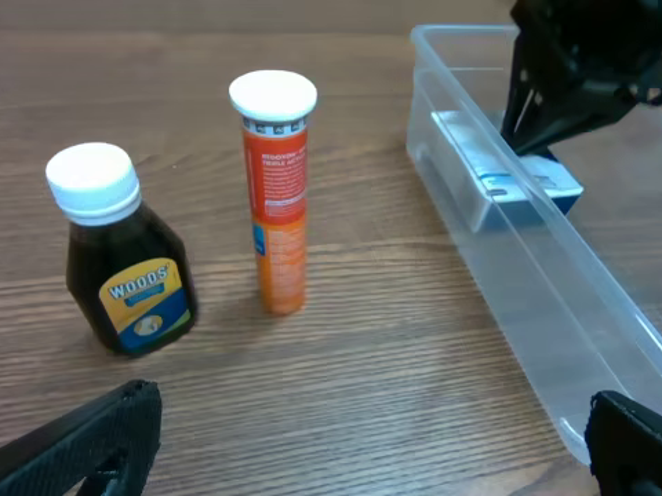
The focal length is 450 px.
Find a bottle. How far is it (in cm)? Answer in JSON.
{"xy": [130, 283], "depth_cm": 19.9}
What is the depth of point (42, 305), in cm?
25.0
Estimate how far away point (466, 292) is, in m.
0.292
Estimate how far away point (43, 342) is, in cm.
23.5
